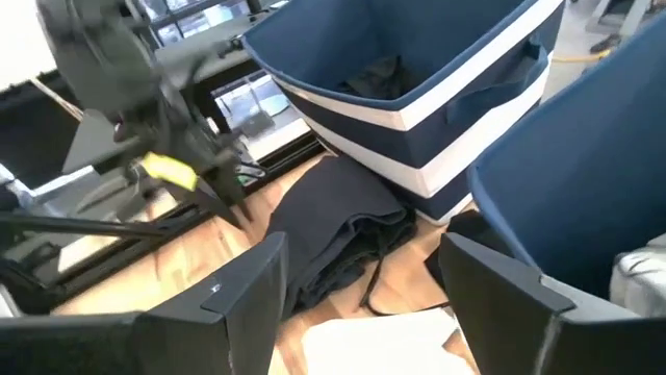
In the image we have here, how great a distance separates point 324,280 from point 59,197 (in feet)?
11.463

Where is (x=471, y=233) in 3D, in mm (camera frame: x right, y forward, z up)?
(163, 415, -56)

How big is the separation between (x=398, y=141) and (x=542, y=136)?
14.0 centimetres

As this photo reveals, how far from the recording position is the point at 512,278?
7.2 centimetres

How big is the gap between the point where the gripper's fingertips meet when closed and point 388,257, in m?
0.384

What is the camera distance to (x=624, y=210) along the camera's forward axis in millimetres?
304

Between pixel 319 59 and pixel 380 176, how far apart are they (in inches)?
11.48

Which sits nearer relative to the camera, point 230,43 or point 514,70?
point 514,70

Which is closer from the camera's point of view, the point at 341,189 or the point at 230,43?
the point at 341,189

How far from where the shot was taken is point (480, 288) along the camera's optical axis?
0.269 ft

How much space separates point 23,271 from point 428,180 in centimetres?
67.3

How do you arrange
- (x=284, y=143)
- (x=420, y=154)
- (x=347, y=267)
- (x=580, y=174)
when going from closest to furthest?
(x=580, y=174) < (x=420, y=154) < (x=347, y=267) < (x=284, y=143)

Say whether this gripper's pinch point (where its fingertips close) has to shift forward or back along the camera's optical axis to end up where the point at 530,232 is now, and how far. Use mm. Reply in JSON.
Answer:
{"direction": "forward", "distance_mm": 165}

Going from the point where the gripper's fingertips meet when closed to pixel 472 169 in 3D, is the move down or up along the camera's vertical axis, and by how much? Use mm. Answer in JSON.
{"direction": "up", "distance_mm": 31}

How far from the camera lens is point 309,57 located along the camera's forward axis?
24.65 inches

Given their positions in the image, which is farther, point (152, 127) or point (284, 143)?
point (284, 143)

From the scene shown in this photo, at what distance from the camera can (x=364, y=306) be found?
43.5 cm

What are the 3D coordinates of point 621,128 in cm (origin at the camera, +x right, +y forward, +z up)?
(21.3, 25.2, 4.5)

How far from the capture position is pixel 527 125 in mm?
224

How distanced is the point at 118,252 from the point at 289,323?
0.417 metres

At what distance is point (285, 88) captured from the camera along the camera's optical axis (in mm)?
462

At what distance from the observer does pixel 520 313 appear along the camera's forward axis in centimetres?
6.7

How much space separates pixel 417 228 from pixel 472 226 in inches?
3.70

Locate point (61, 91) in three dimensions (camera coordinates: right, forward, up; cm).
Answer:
(-222.6, 267.7, 78.1)

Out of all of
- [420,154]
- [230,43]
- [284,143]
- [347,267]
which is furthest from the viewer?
[230,43]

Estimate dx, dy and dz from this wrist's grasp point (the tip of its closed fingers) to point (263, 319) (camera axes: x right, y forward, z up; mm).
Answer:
(-28, -30, -12)

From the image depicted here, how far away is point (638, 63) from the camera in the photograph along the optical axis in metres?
0.227
